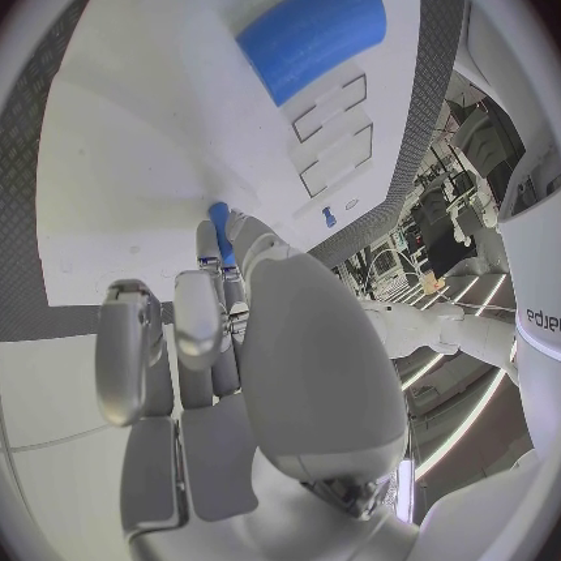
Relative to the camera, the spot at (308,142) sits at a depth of 0.114 m.
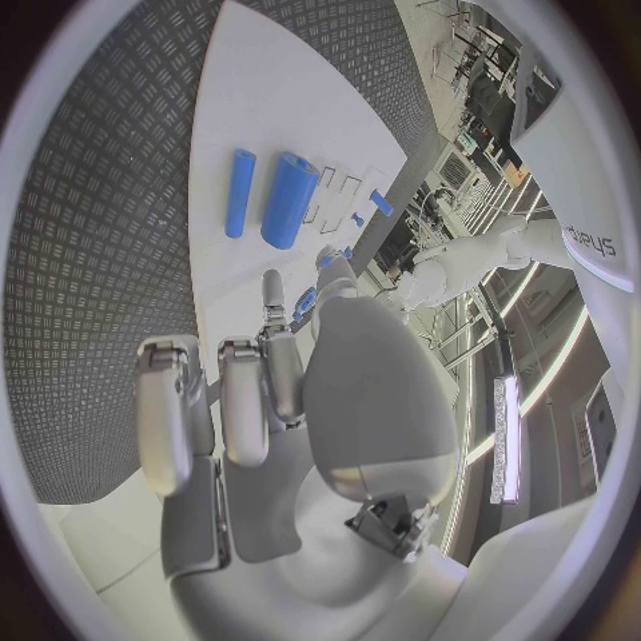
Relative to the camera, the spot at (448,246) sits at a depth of 0.371 m.
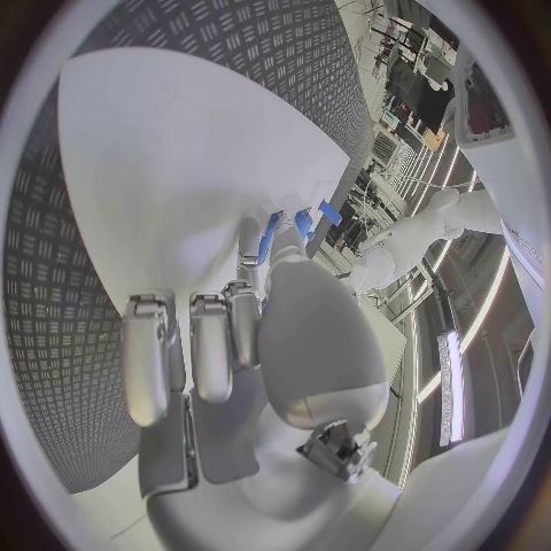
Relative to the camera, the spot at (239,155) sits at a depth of 0.076 m.
